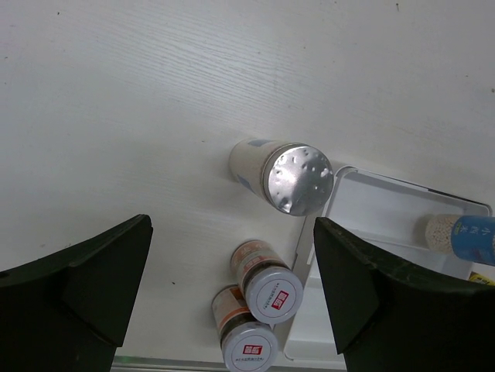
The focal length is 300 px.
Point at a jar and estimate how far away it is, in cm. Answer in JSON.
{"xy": [271, 287], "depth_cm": 31.5}
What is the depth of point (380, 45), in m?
0.393
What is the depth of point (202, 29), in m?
0.339
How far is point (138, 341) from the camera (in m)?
0.393
